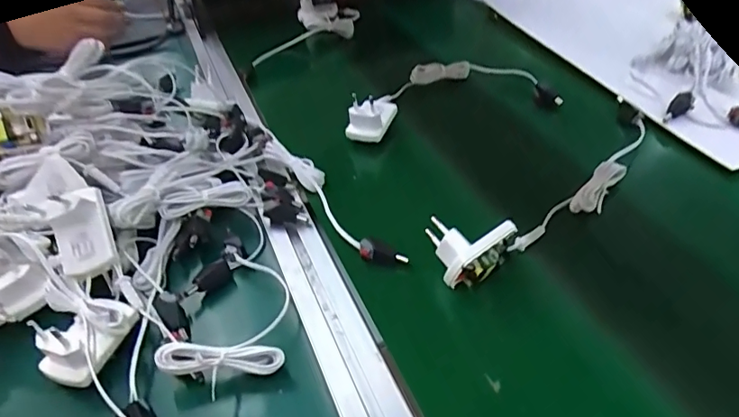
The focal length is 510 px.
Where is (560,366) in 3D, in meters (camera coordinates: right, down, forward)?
(0.149, 0.124, 0.402)

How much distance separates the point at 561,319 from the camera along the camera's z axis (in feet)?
1.318

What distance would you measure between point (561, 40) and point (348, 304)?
0.759 metres

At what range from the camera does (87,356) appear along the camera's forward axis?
1.098 ft

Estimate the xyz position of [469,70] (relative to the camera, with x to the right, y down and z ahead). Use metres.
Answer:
(0.124, -0.169, 0.634)

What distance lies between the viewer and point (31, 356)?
13.49 inches

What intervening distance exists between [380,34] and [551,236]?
0.519m

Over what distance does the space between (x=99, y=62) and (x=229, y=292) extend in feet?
0.760

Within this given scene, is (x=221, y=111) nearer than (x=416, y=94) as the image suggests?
Yes

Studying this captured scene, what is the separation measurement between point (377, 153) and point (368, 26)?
34.2 centimetres

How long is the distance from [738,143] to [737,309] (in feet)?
0.569

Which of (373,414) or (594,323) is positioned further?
(594,323)

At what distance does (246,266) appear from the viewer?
40.5 centimetres

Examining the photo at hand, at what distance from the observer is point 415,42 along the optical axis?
0.956 metres

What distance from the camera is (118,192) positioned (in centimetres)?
41.9

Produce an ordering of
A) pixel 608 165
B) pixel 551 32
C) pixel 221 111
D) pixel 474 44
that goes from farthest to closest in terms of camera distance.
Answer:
pixel 551 32 > pixel 474 44 > pixel 221 111 > pixel 608 165

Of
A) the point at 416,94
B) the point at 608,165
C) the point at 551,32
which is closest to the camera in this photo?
the point at 608,165

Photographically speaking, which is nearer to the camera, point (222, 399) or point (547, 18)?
point (222, 399)

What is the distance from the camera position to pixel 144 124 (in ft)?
1.598

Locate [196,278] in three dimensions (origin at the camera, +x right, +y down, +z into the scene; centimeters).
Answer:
(-13.1, 5.3, 39.1)

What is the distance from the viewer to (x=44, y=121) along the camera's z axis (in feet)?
1.436

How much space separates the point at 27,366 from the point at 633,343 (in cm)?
44.1

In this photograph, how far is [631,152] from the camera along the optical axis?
0.482 m
